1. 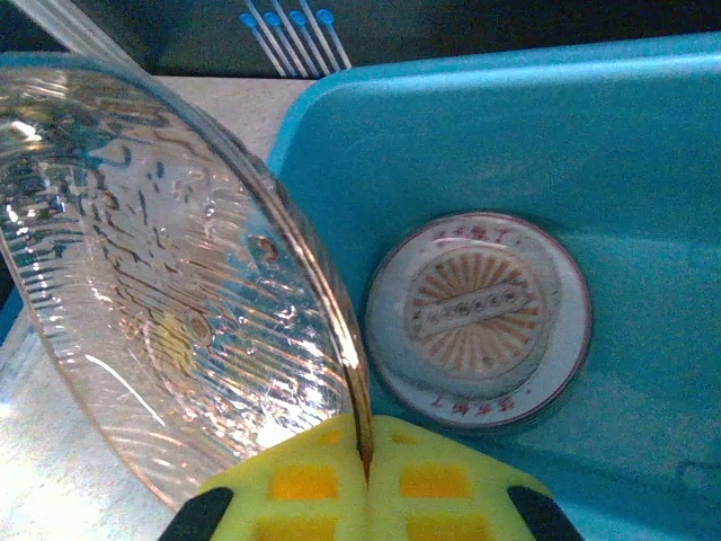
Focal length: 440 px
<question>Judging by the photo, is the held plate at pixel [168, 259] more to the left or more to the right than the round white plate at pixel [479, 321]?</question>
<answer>left</answer>
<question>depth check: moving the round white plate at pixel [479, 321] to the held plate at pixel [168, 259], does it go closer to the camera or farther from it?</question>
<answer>closer</answer>
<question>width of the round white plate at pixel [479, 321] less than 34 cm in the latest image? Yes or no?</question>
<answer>yes</answer>
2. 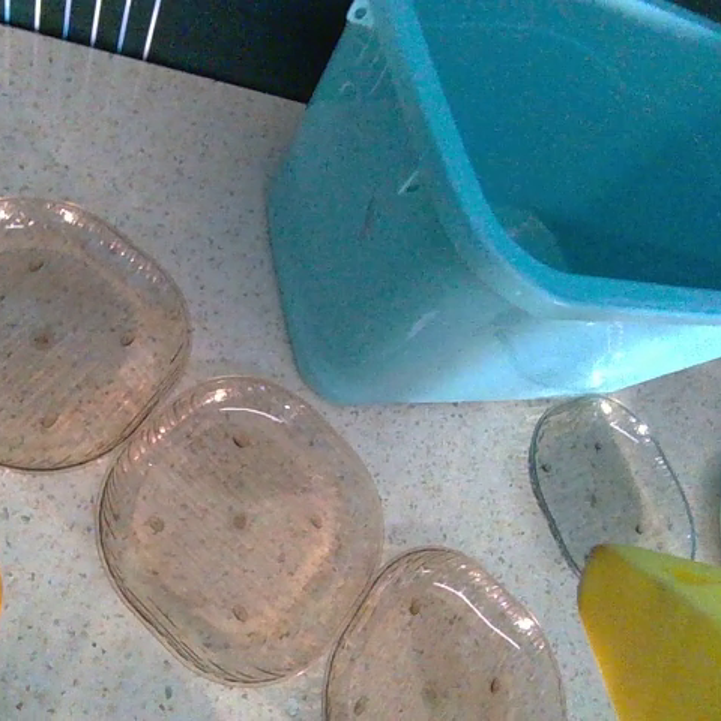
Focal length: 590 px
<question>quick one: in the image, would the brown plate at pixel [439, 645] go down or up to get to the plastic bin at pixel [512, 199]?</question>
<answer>up</answer>
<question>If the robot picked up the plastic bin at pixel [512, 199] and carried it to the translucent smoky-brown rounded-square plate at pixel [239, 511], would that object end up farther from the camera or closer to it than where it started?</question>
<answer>closer</answer>
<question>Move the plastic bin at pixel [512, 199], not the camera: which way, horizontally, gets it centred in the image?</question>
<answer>left</answer>
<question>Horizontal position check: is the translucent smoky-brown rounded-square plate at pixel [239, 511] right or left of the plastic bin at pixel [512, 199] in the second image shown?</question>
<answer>left</answer>
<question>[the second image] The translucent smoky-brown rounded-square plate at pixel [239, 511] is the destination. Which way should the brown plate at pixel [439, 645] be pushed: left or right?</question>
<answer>left</answer>
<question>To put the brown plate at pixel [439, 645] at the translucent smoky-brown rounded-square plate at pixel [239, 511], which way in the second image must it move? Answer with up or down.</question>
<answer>up</answer>
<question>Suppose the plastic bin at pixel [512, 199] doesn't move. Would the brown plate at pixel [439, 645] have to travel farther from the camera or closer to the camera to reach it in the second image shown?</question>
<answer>farther</answer>
